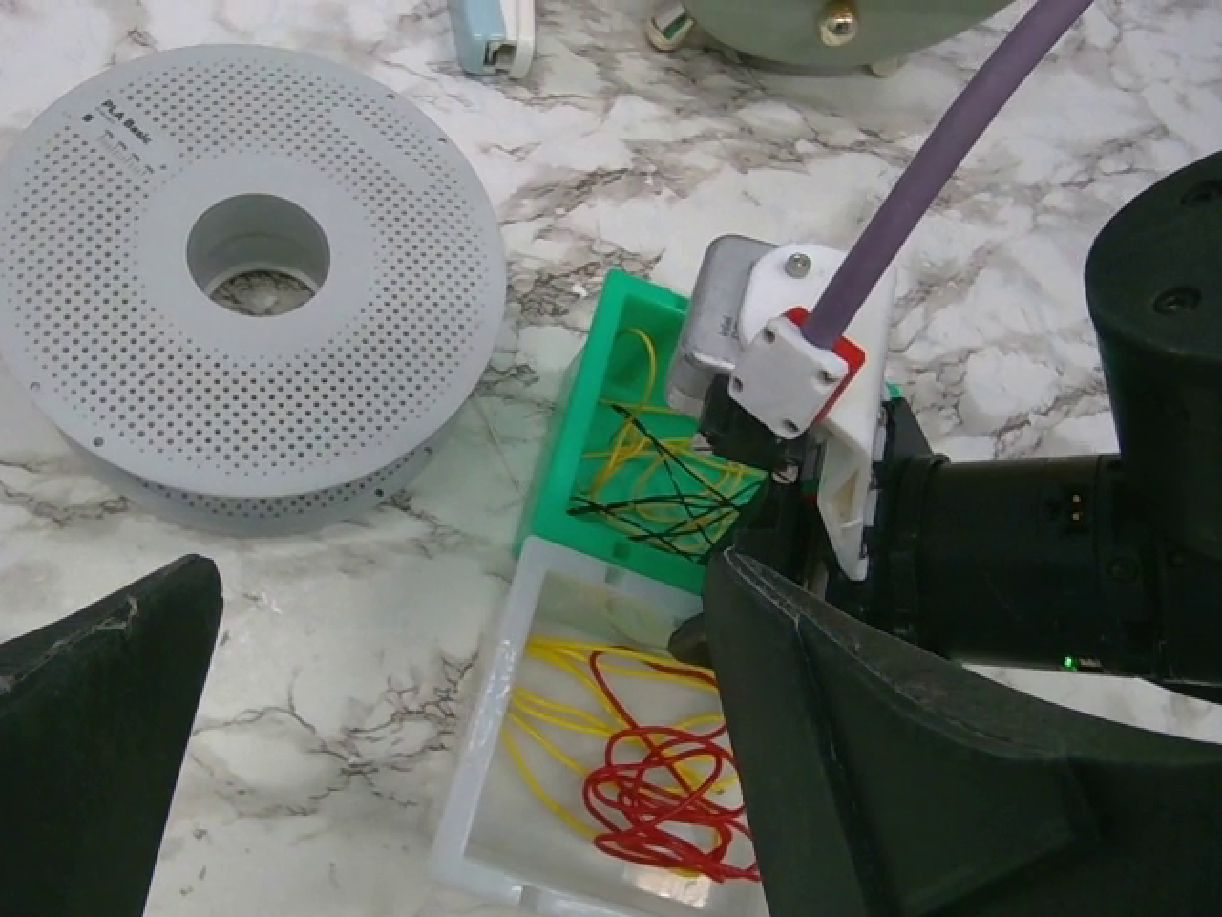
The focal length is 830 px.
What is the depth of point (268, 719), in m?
0.337
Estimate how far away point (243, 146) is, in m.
0.335
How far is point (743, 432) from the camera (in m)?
0.189
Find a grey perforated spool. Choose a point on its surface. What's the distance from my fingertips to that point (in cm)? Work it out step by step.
Where the fingertips would meet: at (465, 573), depth: about 14.9 cm
Grey perforated spool: at (231, 161), depth: about 33.3 cm
Ahead = object depth - fingertip depth = 33.3 - 14.9 = 18.4 cm
Right of the fingertips: about -10.4 cm
Down from the fingertips: about -14.3 cm
Total distance = sqrt(ahead^2 + right^2 + down^2) = sqrt(18.4^2 + (-10.4)^2 + (-14.3)^2) = 25.5 cm
